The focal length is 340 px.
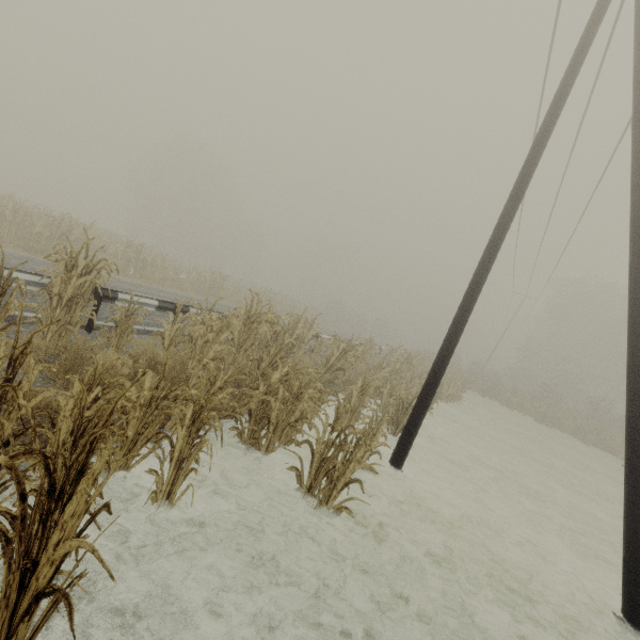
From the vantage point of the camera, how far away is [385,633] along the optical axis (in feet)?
11.5

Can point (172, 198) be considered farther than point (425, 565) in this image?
Yes

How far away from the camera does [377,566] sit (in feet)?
14.6

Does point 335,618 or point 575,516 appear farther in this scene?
point 575,516

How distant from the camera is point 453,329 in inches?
265

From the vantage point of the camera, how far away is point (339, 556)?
14.2 feet

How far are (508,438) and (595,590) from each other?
43.0 ft

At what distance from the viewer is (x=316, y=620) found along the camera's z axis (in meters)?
3.33

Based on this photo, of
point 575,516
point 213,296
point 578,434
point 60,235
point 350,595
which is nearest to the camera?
point 350,595

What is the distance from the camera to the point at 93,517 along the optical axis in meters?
2.07

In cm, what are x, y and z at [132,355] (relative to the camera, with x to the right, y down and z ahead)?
(-329, 62, 589)

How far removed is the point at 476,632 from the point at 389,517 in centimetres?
187

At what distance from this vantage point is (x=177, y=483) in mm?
3555

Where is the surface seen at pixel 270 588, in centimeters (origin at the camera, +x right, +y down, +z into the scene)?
(-52, 275, 346)

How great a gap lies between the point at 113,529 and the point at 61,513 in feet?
6.59

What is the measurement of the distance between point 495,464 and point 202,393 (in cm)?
1239

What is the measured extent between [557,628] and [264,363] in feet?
19.4

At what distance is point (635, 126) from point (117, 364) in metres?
9.03

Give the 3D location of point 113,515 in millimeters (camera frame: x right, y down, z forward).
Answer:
(-2179, 2059, 3512)

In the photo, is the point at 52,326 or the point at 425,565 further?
the point at 52,326

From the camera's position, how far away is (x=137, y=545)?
329cm

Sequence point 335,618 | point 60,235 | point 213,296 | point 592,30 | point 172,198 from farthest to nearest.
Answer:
1. point 172,198
2. point 213,296
3. point 60,235
4. point 592,30
5. point 335,618
